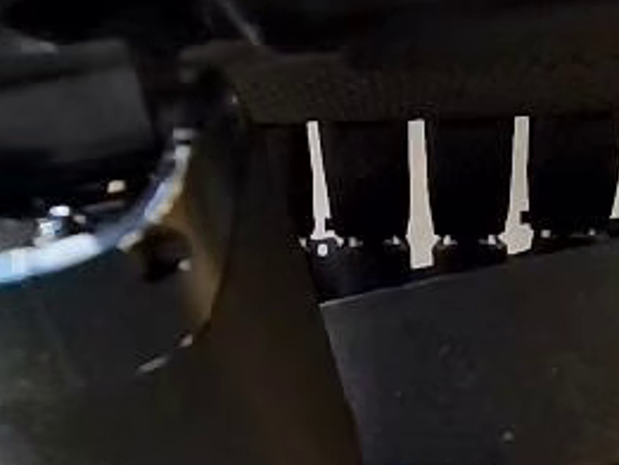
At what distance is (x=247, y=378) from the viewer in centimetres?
6.1

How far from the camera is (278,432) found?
0.063 m

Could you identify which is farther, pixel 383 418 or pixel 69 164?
pixel 383 418

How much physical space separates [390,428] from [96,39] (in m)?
0.070

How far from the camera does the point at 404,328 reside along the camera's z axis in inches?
4.14

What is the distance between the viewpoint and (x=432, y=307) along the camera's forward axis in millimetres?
104

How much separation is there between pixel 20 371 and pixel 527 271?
7.0 centimetres

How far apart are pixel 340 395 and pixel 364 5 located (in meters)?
0.036

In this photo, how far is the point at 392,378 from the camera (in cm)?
10.6

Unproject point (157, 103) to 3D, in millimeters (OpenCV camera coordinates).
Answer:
(-12, -10, 62)

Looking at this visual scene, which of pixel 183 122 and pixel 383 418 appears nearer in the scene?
pixel 183 122

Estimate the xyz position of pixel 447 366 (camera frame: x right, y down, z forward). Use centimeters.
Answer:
(2.1, 2.0, 10.4)

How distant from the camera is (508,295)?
0.101 m

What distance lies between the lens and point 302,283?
2.61 inches

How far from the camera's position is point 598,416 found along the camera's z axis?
0.103m

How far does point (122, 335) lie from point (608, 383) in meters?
0.076

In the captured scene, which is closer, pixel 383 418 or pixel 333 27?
pixel 333 27

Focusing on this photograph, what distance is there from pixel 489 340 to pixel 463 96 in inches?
1.41

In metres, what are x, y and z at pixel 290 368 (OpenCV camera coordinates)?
(-0.002, 0.012, 0.064)

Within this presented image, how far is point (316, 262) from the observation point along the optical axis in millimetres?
146
